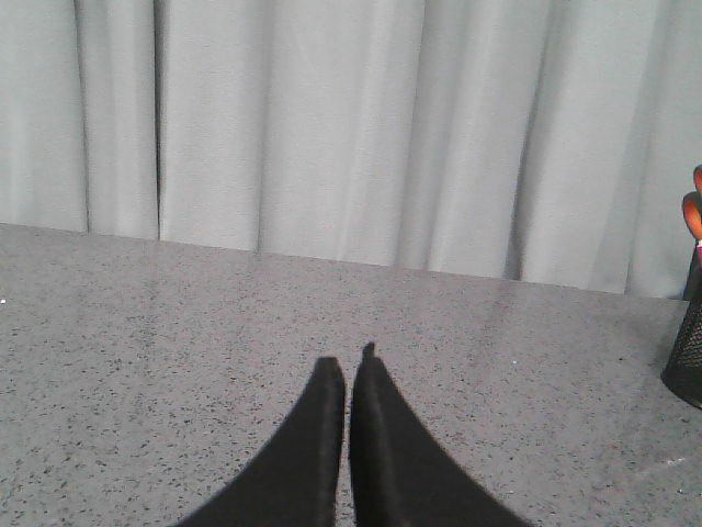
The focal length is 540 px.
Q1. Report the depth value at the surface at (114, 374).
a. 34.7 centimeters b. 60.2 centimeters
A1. a

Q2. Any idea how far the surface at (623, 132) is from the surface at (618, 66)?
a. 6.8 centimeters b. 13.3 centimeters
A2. a

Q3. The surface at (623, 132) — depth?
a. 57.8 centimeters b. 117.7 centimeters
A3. a

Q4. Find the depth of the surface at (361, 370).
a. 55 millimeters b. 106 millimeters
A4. b

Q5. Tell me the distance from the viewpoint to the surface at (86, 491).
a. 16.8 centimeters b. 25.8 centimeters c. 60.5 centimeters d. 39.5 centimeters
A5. b

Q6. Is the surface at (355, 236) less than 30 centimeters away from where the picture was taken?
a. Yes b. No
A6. b

